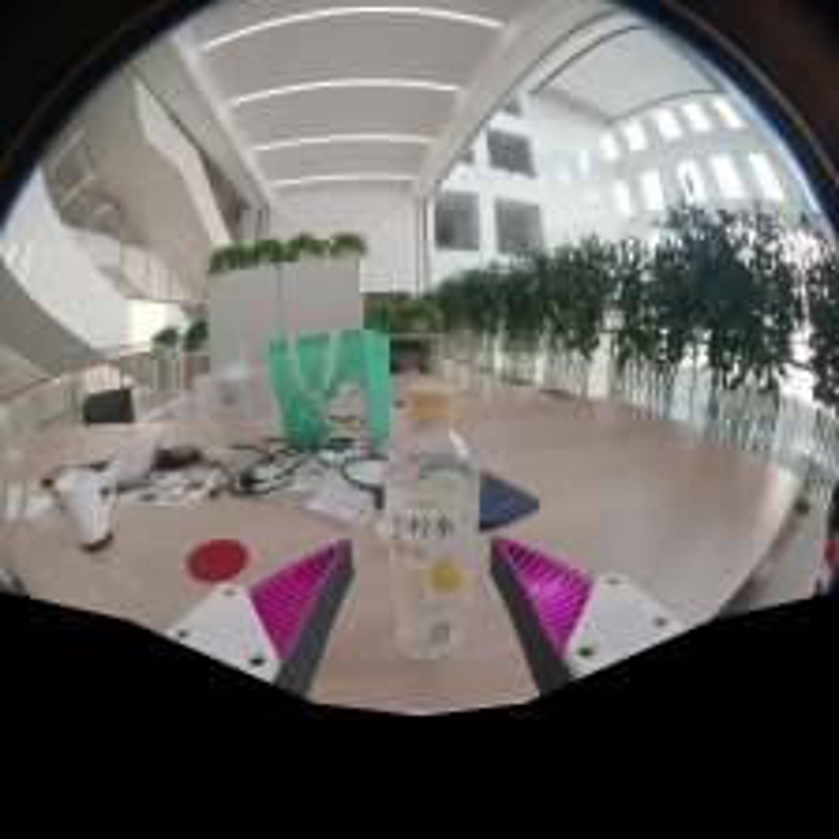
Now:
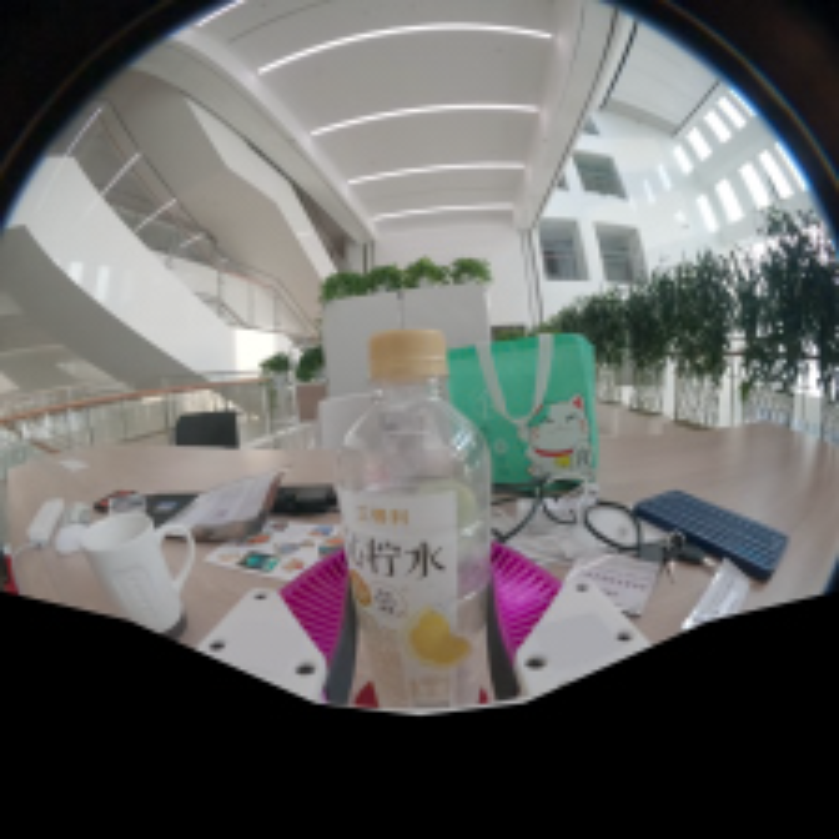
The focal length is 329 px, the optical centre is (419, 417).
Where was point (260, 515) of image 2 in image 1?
[149, 469]
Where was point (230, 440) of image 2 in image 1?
[127, 416]
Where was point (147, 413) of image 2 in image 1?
[55, 395]
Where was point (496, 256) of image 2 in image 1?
[389, 224]
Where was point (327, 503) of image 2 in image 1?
[192, 458]
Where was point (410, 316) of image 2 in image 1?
[287, 287]
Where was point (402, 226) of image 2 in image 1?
[299, 193]
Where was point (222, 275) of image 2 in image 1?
[124, 247]
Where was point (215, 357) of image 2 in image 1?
[112, 332]
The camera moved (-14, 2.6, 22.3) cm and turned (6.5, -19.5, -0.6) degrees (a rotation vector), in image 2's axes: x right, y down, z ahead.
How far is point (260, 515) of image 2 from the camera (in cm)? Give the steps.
Same point in image 1: (149, 469)
Lens distortion: too large to triangulate
Estimated depth ≈ 42.6 cm
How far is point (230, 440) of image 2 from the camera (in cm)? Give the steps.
Same point in image 1: (127, 416)
Lens distortion: too large to triangulate
Estimated depth ≈ 143.0 cm
